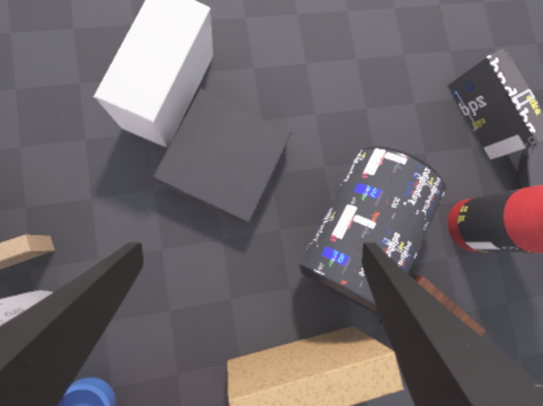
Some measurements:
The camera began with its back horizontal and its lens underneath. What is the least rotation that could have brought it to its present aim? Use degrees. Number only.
10
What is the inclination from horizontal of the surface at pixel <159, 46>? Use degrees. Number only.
0
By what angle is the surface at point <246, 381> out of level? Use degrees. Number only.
90
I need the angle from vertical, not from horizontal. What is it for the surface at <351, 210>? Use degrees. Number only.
42
